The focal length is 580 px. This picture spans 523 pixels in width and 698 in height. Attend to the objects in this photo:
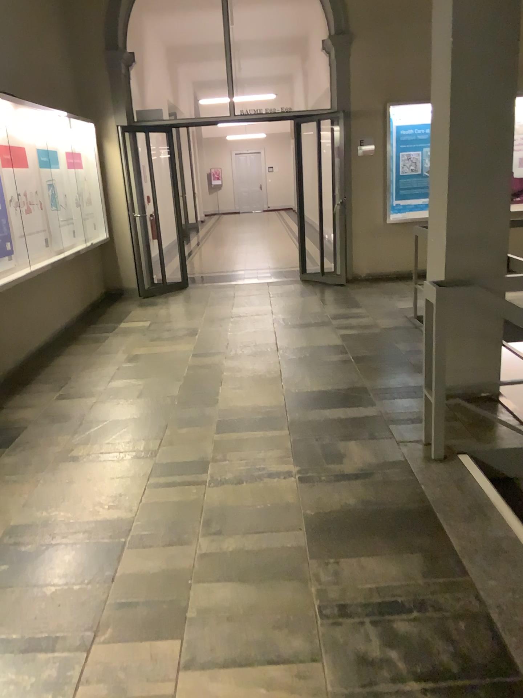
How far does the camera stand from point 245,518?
257 centimetres

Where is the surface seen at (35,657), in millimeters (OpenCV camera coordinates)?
(-725, 1018, 1867)

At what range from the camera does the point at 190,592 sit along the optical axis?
7.00 ft

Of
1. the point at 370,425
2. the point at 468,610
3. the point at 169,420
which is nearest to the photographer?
the point at 468,610

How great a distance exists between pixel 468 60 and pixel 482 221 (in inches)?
35.0

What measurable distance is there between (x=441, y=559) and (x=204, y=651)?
38.0 inches

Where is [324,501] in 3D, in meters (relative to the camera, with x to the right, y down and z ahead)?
(0.29, 0.74, 2.66)

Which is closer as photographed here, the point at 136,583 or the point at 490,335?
the point at 136,583

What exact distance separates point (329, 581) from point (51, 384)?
9.66 feet

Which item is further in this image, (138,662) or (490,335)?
(490,335)

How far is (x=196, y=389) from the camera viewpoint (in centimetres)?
411

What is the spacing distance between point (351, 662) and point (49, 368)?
3672mm

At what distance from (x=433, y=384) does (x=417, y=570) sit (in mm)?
1062

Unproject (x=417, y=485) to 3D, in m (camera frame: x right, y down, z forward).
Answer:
(0.74, 0.68, 2.75)

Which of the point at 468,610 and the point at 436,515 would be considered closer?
the point at 468,610

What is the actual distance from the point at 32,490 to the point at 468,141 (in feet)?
10.00

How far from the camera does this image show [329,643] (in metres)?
1.87

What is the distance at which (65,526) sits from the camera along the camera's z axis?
2.58 meters

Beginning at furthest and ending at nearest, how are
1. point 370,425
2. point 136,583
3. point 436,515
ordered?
1. point 370,425
2. point 436,515
3. point 136,583

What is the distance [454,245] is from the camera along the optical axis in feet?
11.5

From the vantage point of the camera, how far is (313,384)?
161 inches

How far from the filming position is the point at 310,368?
174 inches

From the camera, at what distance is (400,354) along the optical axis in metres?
4.62
